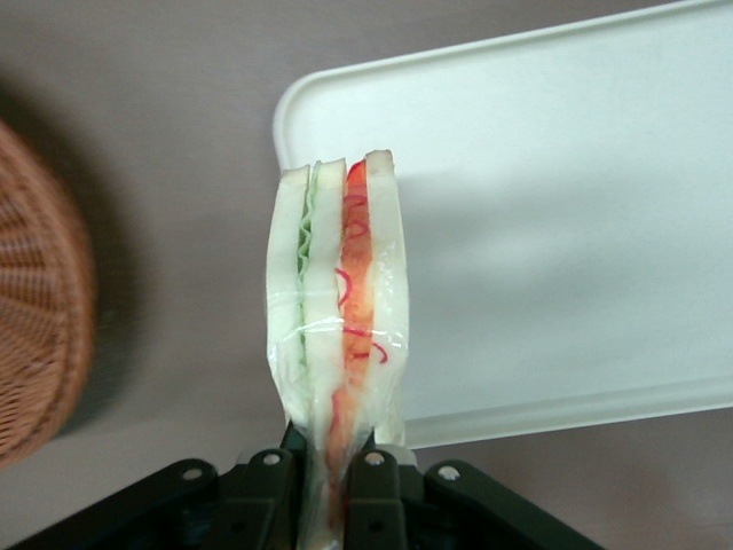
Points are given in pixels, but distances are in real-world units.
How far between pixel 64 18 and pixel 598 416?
44.1cm

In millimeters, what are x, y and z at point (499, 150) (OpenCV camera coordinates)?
(81, -81, 276)

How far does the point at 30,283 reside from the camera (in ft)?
0.974

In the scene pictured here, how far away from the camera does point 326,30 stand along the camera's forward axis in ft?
0.857

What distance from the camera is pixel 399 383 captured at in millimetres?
136

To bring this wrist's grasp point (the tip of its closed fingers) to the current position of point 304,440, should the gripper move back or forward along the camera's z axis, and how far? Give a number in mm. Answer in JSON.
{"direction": "back", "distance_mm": 34}

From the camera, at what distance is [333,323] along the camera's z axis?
0.456 feet

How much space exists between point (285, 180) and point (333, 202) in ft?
0.089

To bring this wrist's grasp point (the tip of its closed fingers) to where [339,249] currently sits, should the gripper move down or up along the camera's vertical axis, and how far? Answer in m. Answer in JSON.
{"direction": "up", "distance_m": 0.063}

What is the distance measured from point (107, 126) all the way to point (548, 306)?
31.3 cm

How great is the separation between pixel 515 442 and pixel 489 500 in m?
0.272

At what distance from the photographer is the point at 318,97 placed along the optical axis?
270 mm

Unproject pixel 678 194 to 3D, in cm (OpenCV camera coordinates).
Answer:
(19.8, -5.6, 28.2)

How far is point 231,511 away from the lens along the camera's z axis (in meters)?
0.090

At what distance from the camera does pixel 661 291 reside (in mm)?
302

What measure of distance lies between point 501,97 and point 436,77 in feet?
0.134

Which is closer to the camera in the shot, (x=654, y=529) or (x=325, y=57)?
(x=325, y=57)

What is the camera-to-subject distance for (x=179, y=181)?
0.289 meters

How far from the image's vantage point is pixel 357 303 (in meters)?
0.142

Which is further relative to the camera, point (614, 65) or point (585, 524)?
point (585, 524)

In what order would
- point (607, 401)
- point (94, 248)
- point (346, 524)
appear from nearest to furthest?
point (346, 524) < point (94, 248) < point (607, 401)

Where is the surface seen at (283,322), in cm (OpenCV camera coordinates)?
(-2.8, 1.3, 14.3)

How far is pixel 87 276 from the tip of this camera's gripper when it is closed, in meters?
0.182

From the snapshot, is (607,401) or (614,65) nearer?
(614,65)

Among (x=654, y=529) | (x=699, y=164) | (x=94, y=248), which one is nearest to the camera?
(x=699, y=164)

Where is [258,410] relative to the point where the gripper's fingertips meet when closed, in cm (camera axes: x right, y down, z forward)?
(-7.4, 4.8, 17.8)

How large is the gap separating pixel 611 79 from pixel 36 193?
330mm
